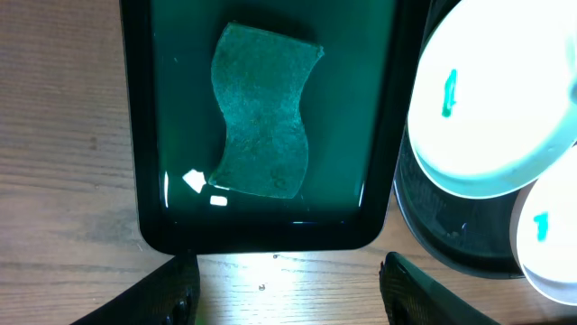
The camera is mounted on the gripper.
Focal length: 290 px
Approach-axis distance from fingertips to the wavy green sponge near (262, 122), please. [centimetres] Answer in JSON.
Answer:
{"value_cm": 12.5}
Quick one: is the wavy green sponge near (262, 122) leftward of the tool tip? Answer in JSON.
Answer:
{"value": true}
